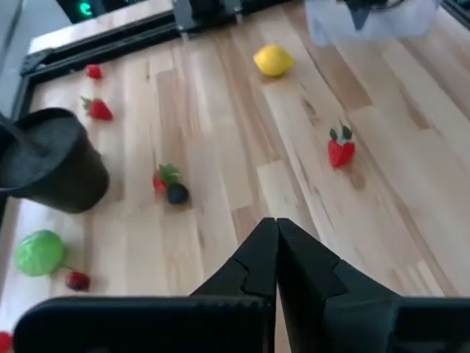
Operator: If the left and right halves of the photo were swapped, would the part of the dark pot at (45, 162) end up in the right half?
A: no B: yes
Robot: B: yes
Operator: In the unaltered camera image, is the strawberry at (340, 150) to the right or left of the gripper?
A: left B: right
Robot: B: right
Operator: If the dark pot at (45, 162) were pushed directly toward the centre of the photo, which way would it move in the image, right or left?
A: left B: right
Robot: B: right
